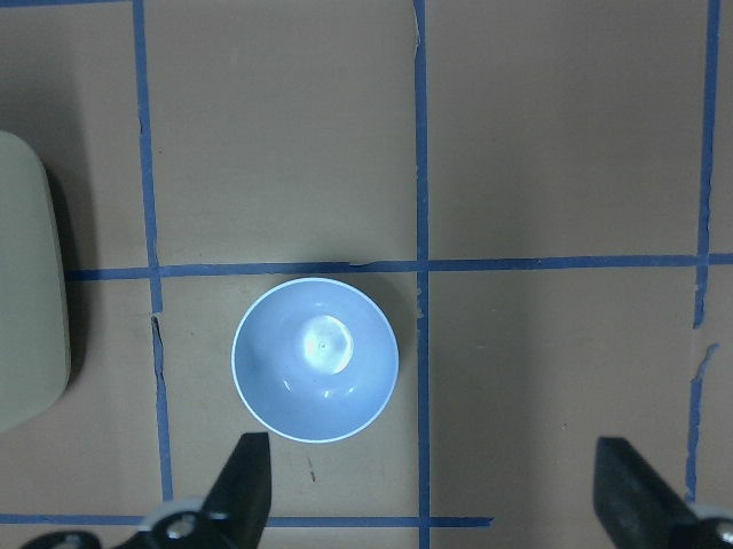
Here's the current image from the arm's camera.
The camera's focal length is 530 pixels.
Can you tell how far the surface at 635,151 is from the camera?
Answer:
447 mm
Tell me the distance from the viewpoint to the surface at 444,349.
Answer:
478 mm
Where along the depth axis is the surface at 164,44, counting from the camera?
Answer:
458 mm
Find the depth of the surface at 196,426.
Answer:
499 mm
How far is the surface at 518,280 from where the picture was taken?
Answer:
466 mm
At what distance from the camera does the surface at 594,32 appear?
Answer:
438 mm
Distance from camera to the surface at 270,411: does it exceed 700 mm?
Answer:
No
